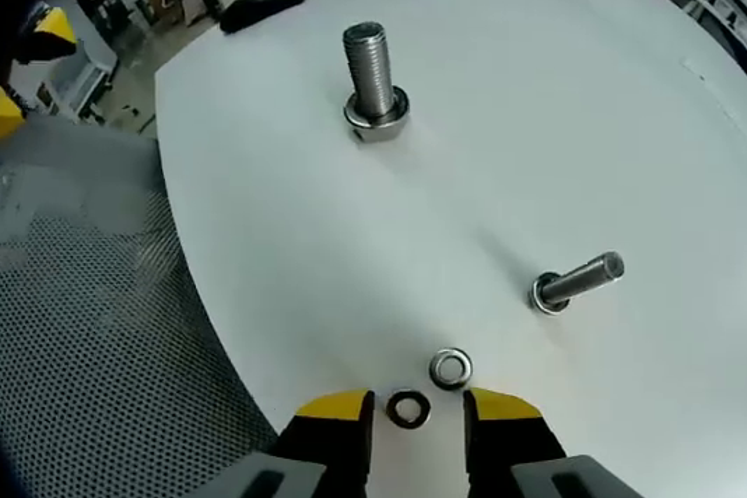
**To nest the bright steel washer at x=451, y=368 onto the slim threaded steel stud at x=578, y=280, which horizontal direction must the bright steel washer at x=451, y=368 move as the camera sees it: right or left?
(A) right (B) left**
(A)

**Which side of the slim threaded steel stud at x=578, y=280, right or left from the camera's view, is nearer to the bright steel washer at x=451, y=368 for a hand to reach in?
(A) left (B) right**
(A)

